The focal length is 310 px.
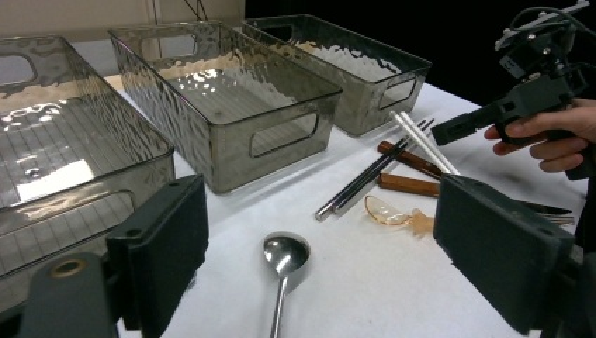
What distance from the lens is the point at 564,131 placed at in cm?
29.6

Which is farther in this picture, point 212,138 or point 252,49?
point 252,49

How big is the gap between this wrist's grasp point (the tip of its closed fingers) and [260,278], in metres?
0.139

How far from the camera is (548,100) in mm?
282

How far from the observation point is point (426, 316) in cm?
21.7

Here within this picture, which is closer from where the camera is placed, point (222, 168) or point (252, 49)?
point (222, 168)

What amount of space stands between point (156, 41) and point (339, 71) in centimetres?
25.3

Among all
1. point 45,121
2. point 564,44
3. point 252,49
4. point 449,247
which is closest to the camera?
point 449,247

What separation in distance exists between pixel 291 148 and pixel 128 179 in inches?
6.35

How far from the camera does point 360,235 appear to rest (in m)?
0.268

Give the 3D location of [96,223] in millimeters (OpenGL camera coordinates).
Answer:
(-158, -43, -238)

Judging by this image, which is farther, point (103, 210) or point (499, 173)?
point (499, 173)

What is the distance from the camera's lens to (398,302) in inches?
8.76

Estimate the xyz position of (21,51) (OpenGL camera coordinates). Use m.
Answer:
(-0.287, 0.122, -0.315)

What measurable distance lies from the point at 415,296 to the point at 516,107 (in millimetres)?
206

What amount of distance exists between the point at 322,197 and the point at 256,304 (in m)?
0.124

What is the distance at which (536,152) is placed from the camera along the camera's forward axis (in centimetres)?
31.9

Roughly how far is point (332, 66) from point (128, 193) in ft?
0.895

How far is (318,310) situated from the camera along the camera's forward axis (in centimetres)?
21.0

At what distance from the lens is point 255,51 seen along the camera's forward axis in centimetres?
41.2

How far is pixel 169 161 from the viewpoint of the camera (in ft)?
0.673

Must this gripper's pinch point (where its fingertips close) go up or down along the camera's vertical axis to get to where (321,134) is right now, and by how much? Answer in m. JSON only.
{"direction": "up", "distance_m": 0.044}

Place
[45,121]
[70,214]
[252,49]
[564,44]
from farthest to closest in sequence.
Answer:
[252,49] > [45,121] > [564,44] > [70,214]

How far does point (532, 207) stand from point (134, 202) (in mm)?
381

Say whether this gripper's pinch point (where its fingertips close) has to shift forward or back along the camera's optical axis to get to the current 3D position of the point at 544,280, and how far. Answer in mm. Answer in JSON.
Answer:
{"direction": "back", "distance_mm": 53}

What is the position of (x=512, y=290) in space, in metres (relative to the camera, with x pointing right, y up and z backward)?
(0.047, -0.027, -0.066)

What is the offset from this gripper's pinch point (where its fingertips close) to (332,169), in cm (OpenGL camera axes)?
(2.9, 0.5, -22.3)
